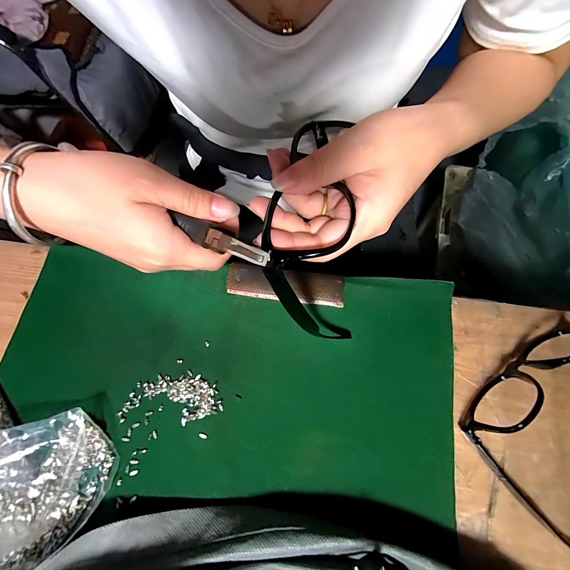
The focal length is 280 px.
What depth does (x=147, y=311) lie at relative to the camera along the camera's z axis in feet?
0.919

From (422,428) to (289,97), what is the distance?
0.289 meters

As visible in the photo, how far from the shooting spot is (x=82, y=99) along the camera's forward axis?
85.0cm

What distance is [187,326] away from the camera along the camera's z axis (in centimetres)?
27.6

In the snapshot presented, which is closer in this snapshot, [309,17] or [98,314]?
[309,17]

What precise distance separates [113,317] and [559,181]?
2.311 ft

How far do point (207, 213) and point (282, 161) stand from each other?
0.057 m

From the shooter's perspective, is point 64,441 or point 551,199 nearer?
point 64,441

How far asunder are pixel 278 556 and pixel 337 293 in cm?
20.9

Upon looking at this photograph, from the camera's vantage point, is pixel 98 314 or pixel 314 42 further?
pixel 98 314

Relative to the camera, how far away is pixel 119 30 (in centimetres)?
17.7

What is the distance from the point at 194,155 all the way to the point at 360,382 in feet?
1.137

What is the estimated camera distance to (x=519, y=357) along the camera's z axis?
0.259m

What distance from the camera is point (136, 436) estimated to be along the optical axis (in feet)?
0.807

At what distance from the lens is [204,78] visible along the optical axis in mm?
194

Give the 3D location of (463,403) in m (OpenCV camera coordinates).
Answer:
(0.161, 0.106, 0.253)

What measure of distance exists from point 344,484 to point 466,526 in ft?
0.325

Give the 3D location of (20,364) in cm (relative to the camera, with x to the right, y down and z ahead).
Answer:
(-25.2, 7.6, 26.8)

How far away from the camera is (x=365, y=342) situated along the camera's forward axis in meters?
0.275

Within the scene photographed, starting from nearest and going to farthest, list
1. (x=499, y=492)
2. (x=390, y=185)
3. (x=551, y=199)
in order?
(x=390, y=185) → (x=499, y=492) → (x=551, y=199)

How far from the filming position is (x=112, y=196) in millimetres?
143

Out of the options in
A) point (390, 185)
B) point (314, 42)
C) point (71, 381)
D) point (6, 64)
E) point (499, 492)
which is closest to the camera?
point (390, 185)

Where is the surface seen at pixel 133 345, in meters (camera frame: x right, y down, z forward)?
(-0.147, 0.058, 0.272)
